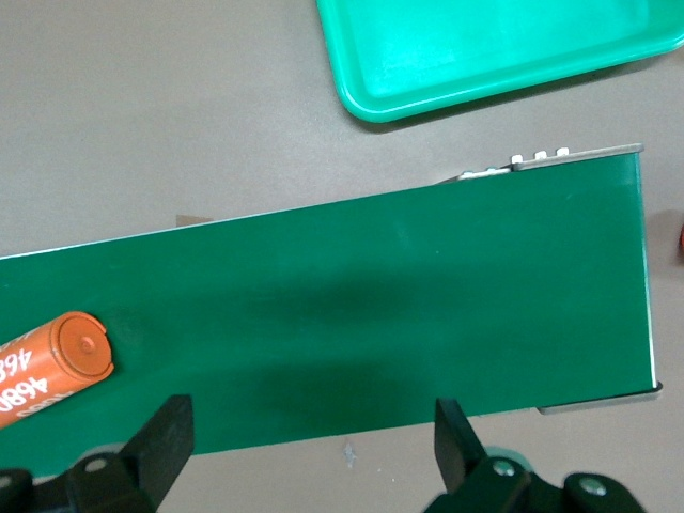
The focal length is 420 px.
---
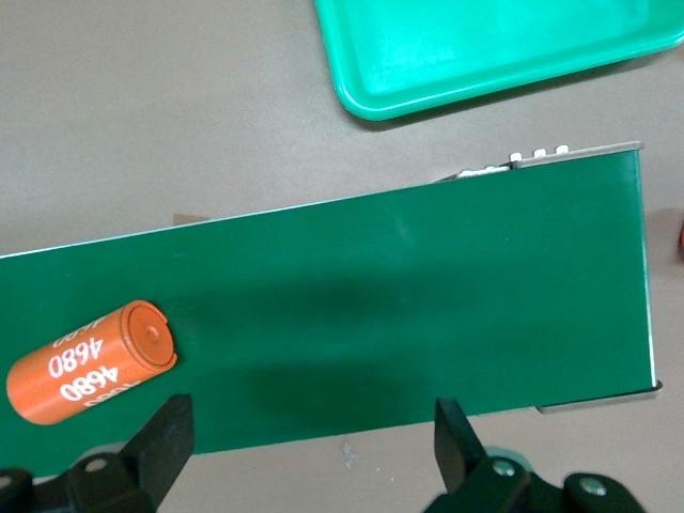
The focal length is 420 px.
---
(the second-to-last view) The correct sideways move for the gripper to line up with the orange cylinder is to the left.
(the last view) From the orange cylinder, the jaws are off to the right as seen in the photo.
